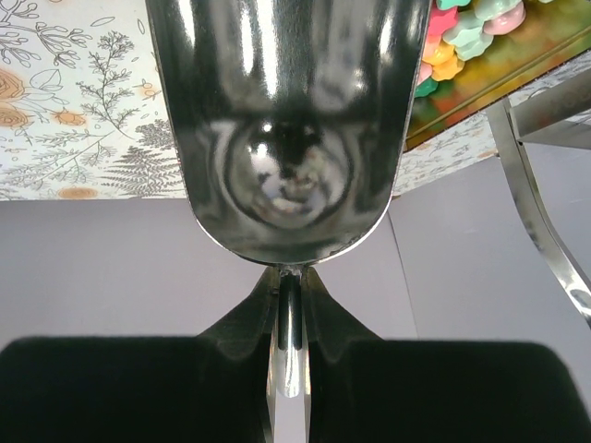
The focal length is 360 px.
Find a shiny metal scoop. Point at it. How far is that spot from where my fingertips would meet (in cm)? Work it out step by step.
Where the fingertips would meet: at (292, 272), depth ≈ 14.9 cm
Shiny metal scoop: at (288, 91), depth ≈ 9.1 cm
Forward = object depth − fingertip depth = 9.1 − 14.9 = -5.8 cm
Right of the fingertips ≈ 0.0 cm
Down from the fingertips ≈ -5.3 cm
Distance = √(forward² + right² + down²) = √((-5.8)² + 0.0² + (-5.3)²) = 7.9 cm
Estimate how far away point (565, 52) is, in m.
0.21
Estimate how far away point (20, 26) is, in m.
0.18
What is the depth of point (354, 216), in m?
0.11
